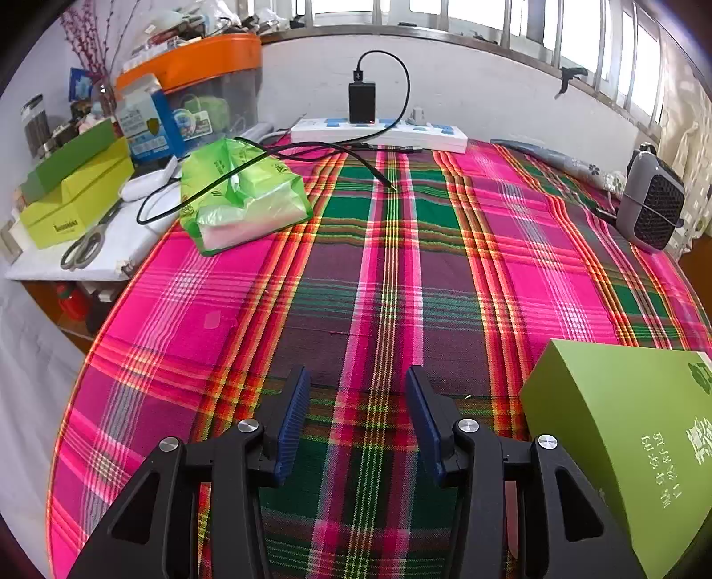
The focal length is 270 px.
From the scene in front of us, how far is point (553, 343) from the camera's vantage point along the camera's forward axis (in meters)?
0.090

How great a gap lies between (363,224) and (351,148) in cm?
19.2

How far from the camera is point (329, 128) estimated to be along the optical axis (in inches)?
12.76

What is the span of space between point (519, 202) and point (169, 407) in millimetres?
345

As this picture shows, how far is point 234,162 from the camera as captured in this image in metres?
0.205

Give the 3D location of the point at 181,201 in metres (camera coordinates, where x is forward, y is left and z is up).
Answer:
(0.201, 0.158, 0.093)

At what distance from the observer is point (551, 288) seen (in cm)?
16.3

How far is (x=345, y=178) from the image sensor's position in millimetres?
257

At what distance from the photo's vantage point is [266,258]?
0.183 m

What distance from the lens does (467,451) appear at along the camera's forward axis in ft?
0.218

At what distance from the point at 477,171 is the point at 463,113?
313mm

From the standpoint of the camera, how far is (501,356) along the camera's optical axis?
0.433 ft

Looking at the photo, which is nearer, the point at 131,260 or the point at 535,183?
the point at 131,260

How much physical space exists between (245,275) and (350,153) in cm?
21.7

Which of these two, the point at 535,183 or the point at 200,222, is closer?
the point at 200,222

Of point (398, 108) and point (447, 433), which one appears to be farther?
point (398, 108)

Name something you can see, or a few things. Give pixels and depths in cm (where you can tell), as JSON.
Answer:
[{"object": "green plastic bag", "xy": [240, 196], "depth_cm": 16.4}, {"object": "plaid tablecloth", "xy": [356, 290], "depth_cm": 16.4}, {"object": "orange-lidded bin", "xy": [200, 84]}, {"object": "white power strip", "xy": [422, 137], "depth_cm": 32.2}, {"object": "black charger", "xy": [362, 101], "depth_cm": 30.7}]

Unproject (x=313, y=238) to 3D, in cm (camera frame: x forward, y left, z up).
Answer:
(19.4, 3.0, 4.7)
